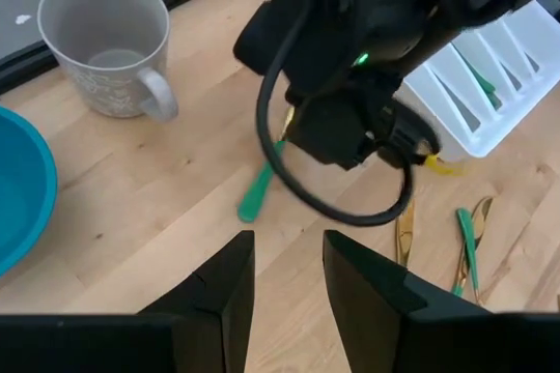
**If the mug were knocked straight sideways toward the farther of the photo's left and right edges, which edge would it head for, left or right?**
right

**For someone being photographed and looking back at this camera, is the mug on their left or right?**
right

